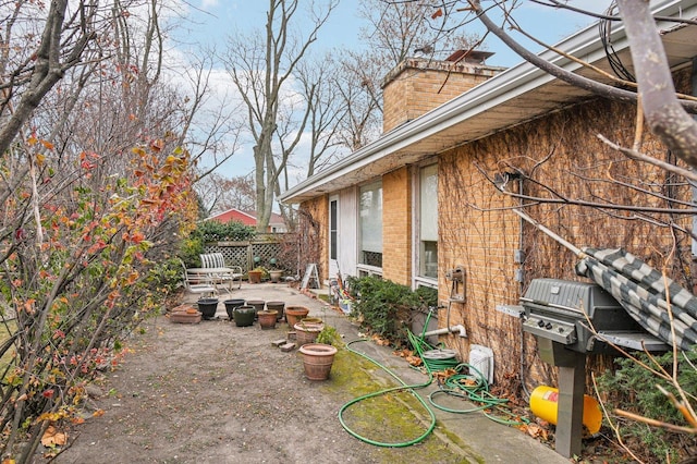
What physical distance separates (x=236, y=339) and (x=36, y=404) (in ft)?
12.6

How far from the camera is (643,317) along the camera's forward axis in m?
2.82

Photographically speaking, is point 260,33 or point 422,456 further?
point 260,33

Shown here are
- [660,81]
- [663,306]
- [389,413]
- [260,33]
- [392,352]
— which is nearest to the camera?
[660,81]

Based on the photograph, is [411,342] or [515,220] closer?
[515,220]

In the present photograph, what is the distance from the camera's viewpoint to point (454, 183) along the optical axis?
5.50 metres

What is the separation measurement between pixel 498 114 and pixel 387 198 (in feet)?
11.7

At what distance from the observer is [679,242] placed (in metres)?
3.02

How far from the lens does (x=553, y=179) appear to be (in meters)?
4.07

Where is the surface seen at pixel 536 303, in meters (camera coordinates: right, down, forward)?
(1.49, 0.57, 3.57)

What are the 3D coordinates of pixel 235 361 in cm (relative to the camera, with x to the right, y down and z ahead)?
(-145, 166, 577)

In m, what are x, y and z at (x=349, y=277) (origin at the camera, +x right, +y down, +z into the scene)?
(0.01, 0.86, 8.52)

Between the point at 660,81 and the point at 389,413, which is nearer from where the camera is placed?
the point at 660,81

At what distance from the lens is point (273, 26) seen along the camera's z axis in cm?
1981

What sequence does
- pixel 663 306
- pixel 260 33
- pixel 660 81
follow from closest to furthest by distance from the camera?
pixel 660 81
pixel 663 306
pixel 260 33

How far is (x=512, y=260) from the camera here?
455 cm

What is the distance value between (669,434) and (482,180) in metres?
2.91

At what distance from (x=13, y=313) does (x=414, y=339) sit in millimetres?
4499

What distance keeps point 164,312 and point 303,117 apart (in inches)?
651

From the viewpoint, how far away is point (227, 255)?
51.6 ft

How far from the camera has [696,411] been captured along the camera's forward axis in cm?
255

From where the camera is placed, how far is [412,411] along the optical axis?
4168 mm

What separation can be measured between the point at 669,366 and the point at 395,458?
1.93m
